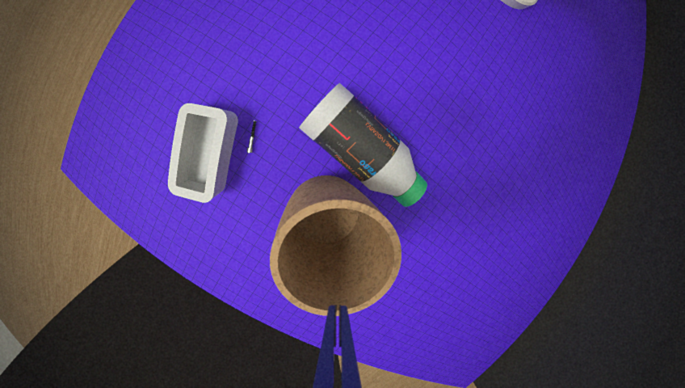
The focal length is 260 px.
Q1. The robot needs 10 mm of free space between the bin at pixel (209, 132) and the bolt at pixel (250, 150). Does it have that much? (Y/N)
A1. Y.

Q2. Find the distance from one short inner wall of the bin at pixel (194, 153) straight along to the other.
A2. 61 mm.

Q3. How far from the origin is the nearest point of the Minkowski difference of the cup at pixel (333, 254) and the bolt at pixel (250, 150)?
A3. 51 mm.

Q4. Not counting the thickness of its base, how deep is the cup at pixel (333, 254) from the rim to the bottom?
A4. 98 mm.

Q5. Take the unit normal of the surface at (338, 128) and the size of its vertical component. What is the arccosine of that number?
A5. 14 degrees.

